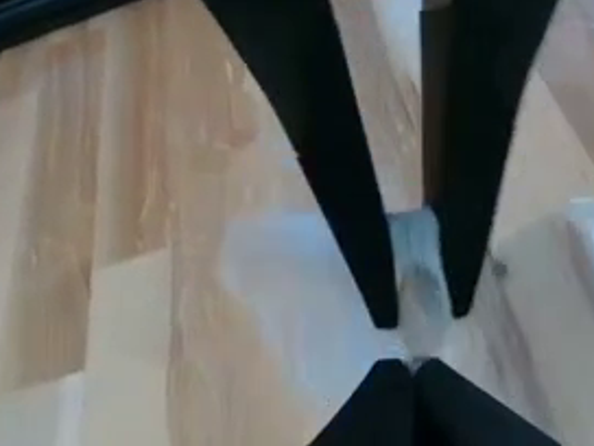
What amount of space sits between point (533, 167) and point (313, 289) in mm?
103

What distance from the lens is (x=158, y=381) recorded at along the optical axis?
0.275 meters

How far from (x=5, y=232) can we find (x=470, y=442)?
1.110ft

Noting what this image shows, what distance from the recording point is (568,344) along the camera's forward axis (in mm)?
233

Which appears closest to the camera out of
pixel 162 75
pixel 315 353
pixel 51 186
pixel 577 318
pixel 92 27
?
pixel 577 318

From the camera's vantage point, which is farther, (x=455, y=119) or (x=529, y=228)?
(x=529, y=228)

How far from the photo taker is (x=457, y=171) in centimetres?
10.9

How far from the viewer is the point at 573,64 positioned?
319 millimetres

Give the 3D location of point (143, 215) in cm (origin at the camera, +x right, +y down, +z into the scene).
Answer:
(-7.3, -0.3, 34.2)

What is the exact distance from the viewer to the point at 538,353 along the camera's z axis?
9.24 inches

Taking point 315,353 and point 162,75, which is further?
point 162,75

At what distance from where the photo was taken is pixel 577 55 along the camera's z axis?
321mm

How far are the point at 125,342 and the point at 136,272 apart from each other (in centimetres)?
3.7

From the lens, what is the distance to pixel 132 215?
0.345m

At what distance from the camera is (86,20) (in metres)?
0.488

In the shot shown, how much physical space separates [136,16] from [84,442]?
299mm

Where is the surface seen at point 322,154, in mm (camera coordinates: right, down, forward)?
(4, -10, 109)

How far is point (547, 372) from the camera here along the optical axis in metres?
0.229

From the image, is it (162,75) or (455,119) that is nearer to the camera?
(455,119)

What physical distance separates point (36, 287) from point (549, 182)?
0.233m

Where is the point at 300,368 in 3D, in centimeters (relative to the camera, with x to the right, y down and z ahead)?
(0.1, 5.4, 26.0)

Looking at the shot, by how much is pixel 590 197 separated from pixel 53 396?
22.8cm

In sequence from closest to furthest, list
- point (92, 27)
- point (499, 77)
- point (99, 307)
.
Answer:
point (499, 77)
point (99, 307)
point (92, 27)
